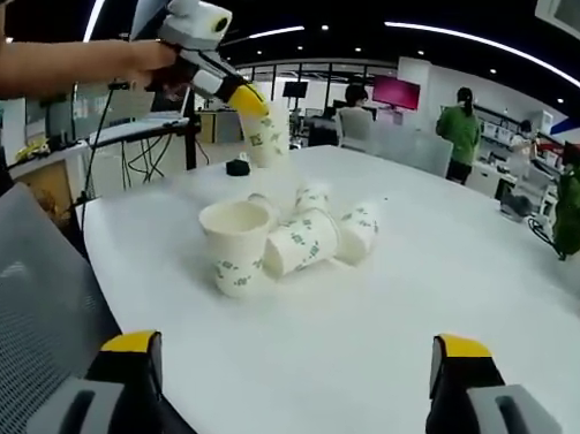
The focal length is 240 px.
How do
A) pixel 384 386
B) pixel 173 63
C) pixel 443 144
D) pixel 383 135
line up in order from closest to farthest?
1. pixel 384 386
2. pixel 173 63
3. pixel 443 144
4. pixel 383 135

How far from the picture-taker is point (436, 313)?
0.249 metres

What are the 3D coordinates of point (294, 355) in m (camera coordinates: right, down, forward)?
(0.004, 0.128, 0.199)

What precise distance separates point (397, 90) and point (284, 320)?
3.007m

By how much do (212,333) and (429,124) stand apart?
4963 mm

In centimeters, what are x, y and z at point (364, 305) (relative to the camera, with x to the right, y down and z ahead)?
(8.8, 10.5, 26.4)

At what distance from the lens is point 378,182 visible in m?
0.744

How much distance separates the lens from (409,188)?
2.406 feet

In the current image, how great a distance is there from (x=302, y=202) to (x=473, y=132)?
7.580 ft

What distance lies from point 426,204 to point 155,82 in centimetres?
68.2

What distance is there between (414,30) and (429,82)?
119.5 cm

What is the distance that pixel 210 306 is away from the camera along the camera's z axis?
0.242m

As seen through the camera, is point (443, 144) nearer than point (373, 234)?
No

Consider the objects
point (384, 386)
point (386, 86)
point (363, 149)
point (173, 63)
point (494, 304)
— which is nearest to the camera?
point (384, 386)

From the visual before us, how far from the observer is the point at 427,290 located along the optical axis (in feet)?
0.949

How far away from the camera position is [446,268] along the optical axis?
337 millimetres

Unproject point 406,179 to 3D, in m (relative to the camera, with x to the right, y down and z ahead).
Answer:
(0.443, -0.146, 0.845)

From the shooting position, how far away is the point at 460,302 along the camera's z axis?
0.868 ft

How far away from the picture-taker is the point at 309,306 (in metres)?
0.259

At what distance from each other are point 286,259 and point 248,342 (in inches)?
4.15

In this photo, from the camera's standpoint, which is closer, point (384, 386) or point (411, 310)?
point (384, 386)

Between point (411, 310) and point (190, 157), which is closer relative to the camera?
point (411, 310)

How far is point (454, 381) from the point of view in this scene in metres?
0.055
